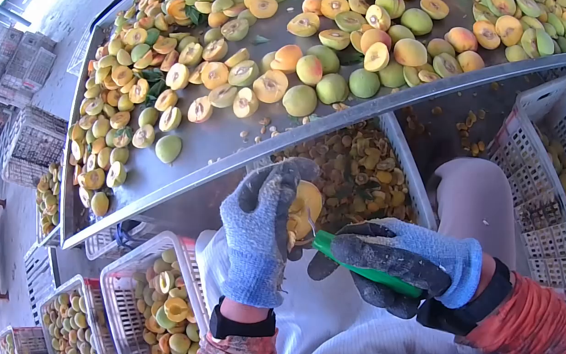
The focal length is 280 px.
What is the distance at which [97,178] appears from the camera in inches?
25.87

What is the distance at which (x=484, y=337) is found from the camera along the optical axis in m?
0.20

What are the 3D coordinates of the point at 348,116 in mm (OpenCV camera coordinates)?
(101, -95, 423)

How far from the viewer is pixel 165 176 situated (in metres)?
0.60

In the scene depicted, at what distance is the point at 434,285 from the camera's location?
0.654ft

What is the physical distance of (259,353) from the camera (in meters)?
0.23

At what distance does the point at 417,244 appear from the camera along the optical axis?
0.665 feet

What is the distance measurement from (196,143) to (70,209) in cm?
50.0

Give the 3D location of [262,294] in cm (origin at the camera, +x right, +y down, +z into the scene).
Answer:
(-1.7, 10.0, 22.5)

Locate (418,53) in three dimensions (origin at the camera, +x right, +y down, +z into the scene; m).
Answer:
(0.232, -0.221, 0.413)

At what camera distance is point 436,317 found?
0.23m

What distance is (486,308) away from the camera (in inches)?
7.35

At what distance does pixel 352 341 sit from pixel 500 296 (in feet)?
0.65

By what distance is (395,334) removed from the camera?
28.5cm

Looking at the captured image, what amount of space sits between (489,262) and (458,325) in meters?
0.07

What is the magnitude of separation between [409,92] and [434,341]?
1.182 ft

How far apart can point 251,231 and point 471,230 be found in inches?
12.09

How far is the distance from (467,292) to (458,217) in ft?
0.65
